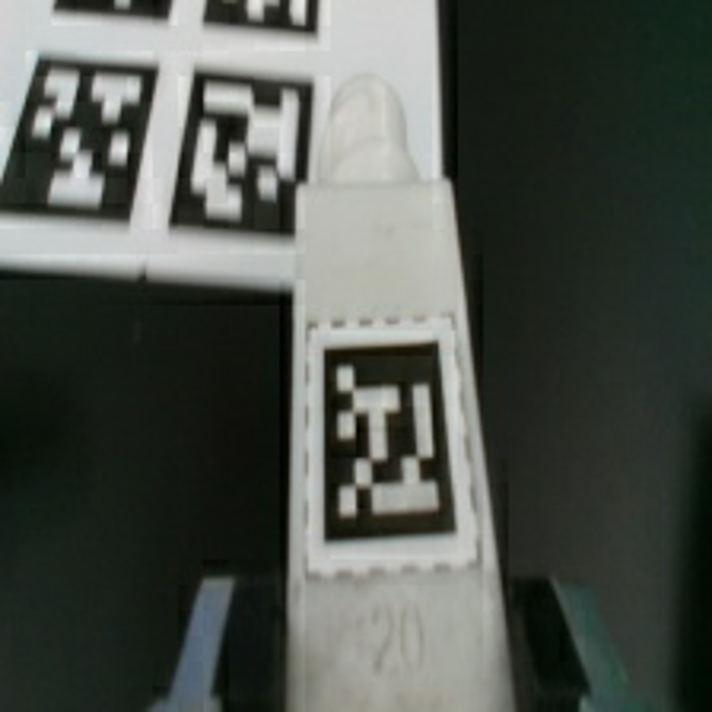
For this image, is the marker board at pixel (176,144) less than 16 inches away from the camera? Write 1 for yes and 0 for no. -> 1
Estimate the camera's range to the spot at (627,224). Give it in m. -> 0.186 meters
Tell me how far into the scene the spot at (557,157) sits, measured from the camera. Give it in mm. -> 194 millimeters
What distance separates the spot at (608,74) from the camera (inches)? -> 8.3 inches
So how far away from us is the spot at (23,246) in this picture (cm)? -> 17.0 centimeters
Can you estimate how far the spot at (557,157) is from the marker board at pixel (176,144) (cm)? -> 14.4 centimeters
